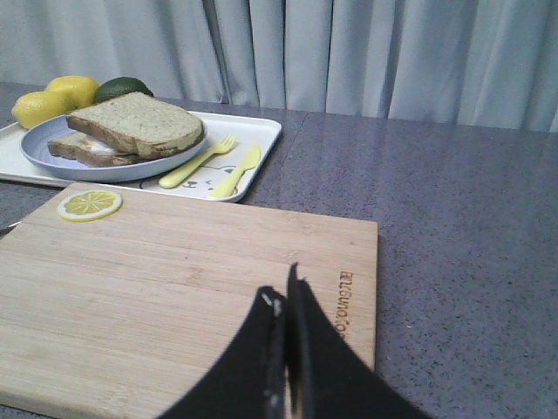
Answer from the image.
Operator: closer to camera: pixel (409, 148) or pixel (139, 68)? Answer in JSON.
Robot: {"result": "pixel (409, 148)"}
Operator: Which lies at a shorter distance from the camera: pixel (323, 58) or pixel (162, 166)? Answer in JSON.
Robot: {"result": "pixel (162, 166)"}
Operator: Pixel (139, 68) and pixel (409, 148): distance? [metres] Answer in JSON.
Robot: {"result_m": 0.503}
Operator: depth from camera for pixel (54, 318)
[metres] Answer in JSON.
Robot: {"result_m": 0.304}
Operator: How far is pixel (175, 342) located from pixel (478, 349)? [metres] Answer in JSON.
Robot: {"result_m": 0.212}
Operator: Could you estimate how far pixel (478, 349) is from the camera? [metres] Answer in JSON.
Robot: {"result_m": 0.309}
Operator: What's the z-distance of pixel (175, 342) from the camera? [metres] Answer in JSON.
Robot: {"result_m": 0.287}
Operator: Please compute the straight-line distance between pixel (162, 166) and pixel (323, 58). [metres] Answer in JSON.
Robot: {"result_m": 0.343}
